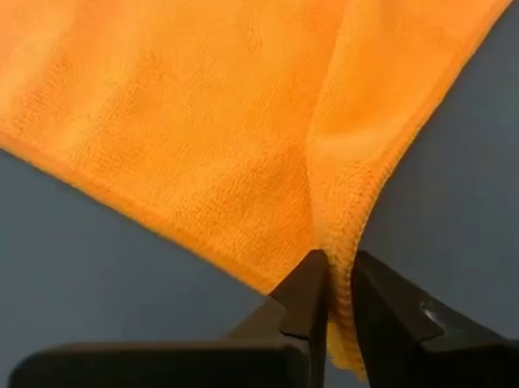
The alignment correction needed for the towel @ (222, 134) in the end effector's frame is 0.041 meters left and 0.034 meters up.
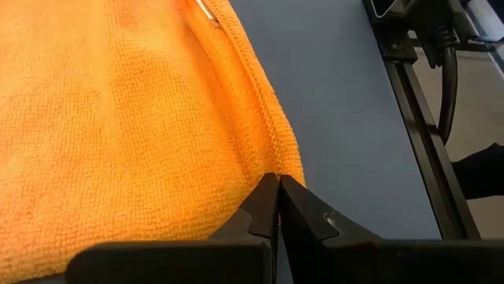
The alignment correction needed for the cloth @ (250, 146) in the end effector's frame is 0.012 meters left and 0.016 meters up.
